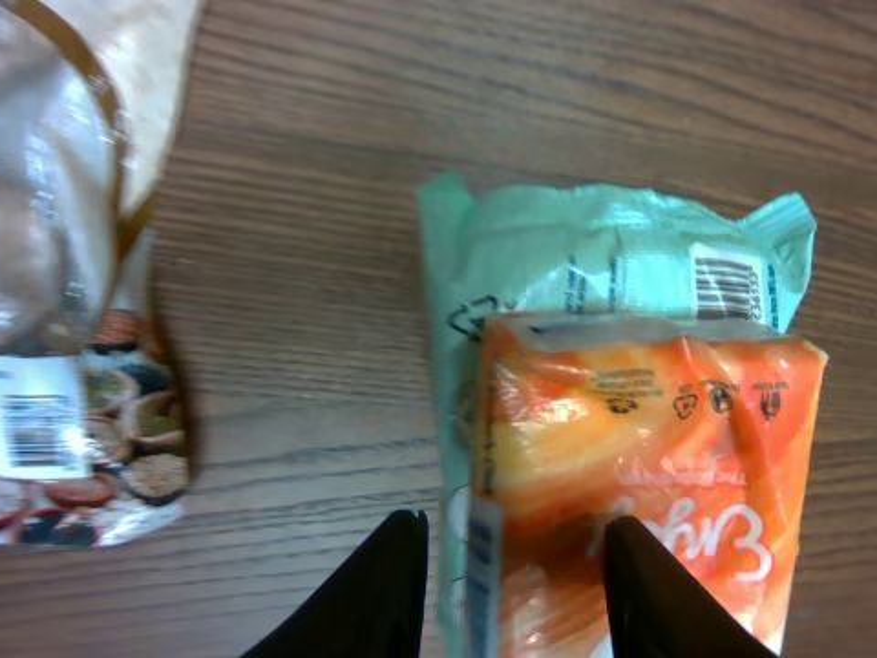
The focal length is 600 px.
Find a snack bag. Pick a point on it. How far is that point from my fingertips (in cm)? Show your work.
Where the fingertips would meet: pixel (519, 544), depth ~ 9.5 cm
Snack bag: pixel (645, 413), depth ~ 9.0 cm
Ahead = object depth - fingertip depth = 9.0 - 9.5 = -0.5 cm
Right of the fingertips ~ 1.9 cm
Down from the fingertips ~ -2.2 cm
Straight-line distance = sqrt(ahead**2 + right**2 + down**2) = sqrt((-0.5)**2 + 1.9**2 + (-2.2)**2) = 2.9 cm
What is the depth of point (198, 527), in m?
0.215
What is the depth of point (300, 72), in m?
0.185
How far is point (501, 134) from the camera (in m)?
0.201
